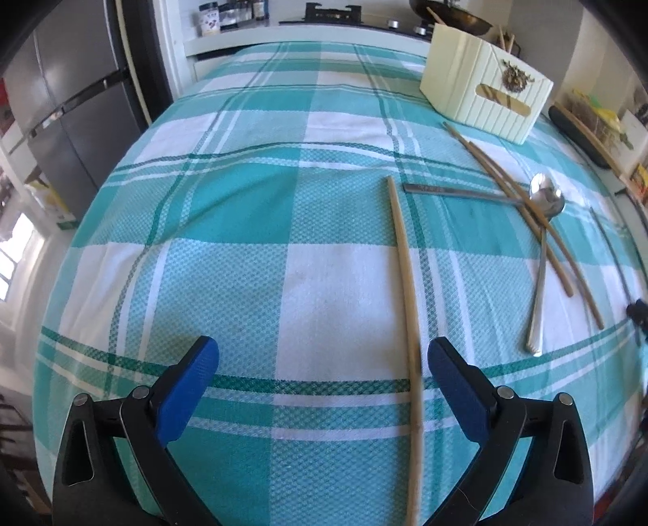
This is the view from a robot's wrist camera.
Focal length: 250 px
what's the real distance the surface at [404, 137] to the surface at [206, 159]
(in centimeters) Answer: about 17.9 centimeters
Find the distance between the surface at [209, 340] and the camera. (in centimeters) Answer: about 10.0 centimeters
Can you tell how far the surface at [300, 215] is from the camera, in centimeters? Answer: about 15.1 centimeters
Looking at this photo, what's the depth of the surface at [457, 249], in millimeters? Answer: about 146 millimeters
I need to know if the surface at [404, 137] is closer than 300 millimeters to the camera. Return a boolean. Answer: true
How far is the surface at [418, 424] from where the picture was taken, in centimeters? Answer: about 9.5 centimeters
